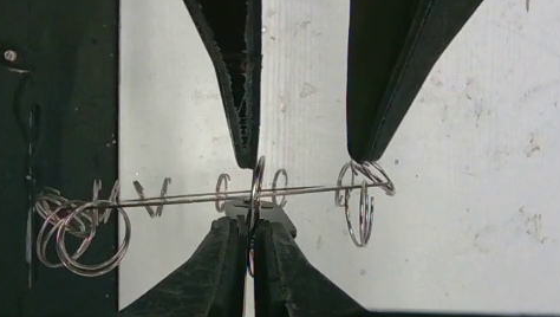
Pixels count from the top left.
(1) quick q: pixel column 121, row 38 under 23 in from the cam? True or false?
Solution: True
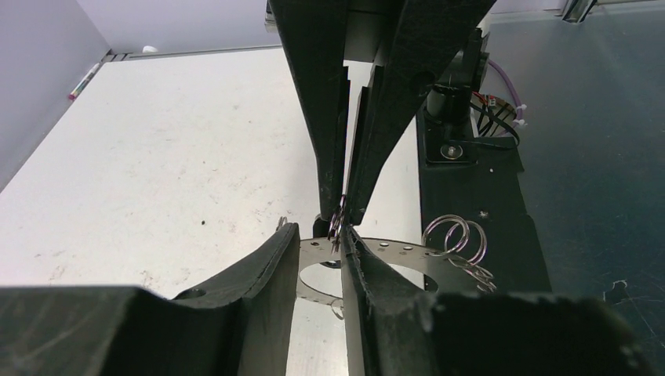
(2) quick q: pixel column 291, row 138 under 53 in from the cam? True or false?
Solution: True
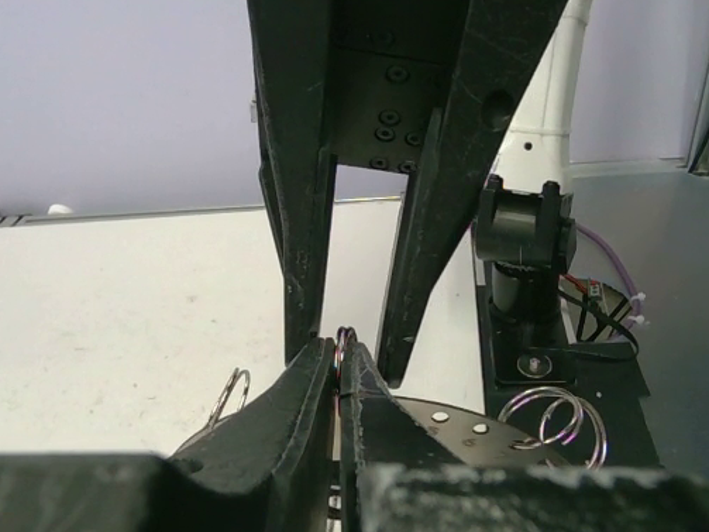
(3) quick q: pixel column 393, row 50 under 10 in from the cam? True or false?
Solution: True
